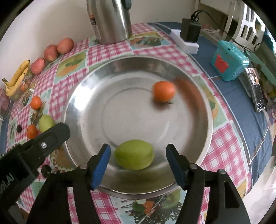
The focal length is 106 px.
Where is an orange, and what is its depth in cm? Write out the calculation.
Location: (163, 91)
Endpoints: (163, 80), (164, 103)
Size in pixels = √((164 - 163)² + (103 - 80)²) = 23 px
Real size ≈ 3.6 cm
Depth = focal length × real size / size in pixels = 106 × 3.6 / 23 = 16.6 cm
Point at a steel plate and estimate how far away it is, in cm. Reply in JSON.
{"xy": [203, 137], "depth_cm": 12.0}
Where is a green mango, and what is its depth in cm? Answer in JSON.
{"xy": [134, 154], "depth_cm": 11.7}
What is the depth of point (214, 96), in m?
0.173
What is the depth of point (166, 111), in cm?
17.0
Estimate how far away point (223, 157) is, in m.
0.128
